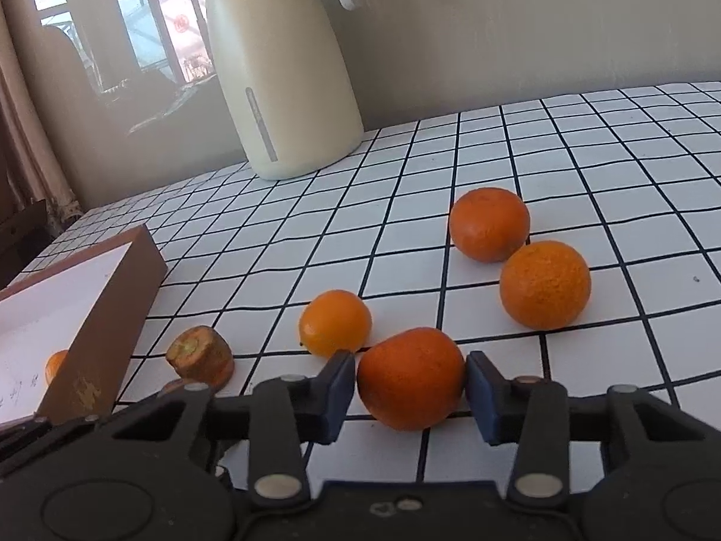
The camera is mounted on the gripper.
Give your best guess for how wide the orange fruit seen at (409,378) is. (in centimeters) A rough figure will do. Return JSON.

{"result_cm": 3}

please estimate depth for the orange fruit seen at (409,378)
(in centimeters) A rough figure will do. Return JSON.

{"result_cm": 13}

